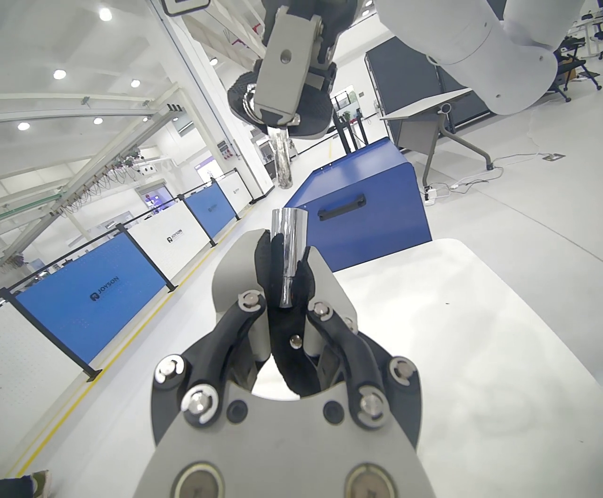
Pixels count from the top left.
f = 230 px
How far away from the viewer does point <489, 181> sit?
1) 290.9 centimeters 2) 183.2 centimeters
2)
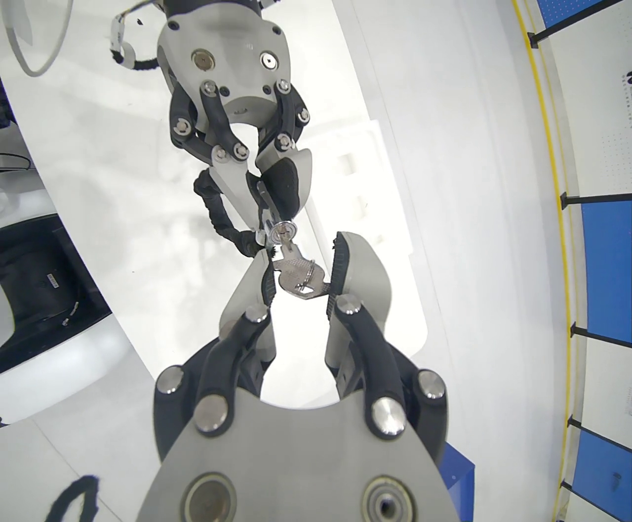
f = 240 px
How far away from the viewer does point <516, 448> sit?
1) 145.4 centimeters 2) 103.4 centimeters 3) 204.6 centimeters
3)
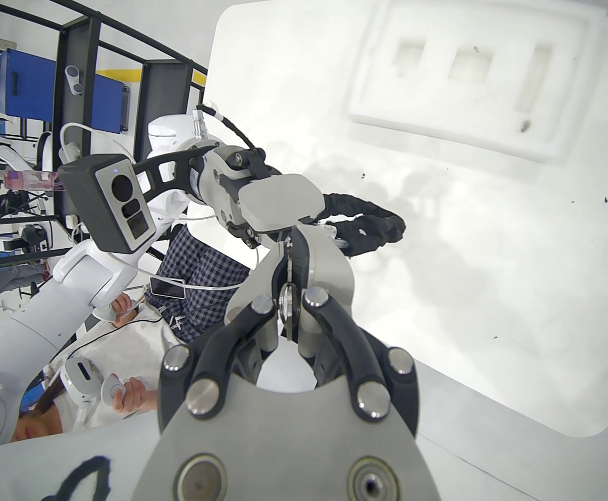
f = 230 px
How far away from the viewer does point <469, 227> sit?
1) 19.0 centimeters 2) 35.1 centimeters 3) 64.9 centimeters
2)
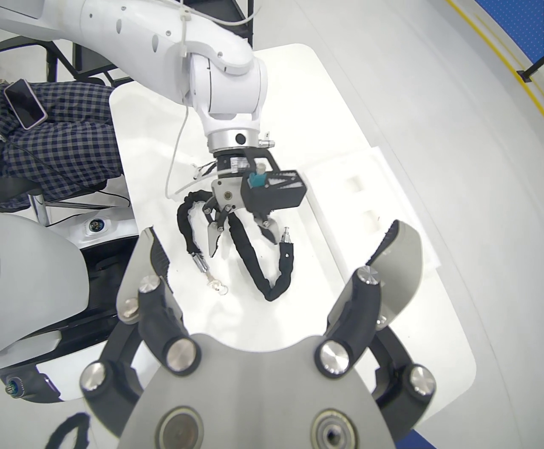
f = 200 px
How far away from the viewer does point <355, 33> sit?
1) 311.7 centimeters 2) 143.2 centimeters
2)
